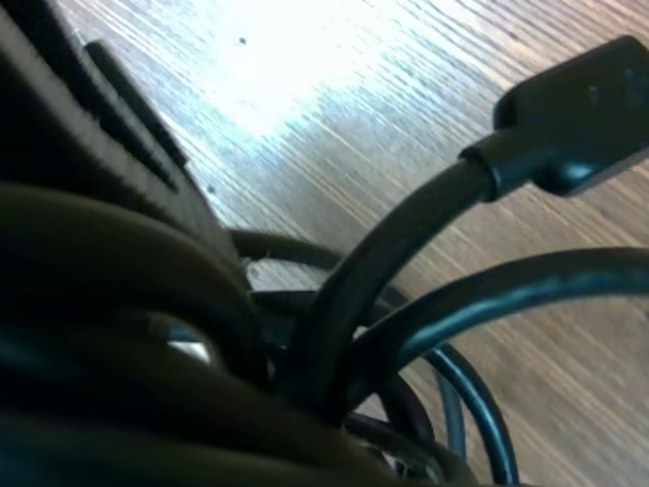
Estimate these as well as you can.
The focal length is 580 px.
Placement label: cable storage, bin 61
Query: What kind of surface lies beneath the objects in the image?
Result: A wood-grain surface
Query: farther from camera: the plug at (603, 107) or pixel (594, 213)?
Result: Pixel (594, 213).
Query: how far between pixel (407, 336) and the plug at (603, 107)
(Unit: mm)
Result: About 51 mm.
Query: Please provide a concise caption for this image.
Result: A close-up view of dark cables and a connector above a wood-grain surface.
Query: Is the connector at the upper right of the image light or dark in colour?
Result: Dark
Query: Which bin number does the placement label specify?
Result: Bin 61
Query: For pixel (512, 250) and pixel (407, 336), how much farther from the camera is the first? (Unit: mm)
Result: About 99 mm.
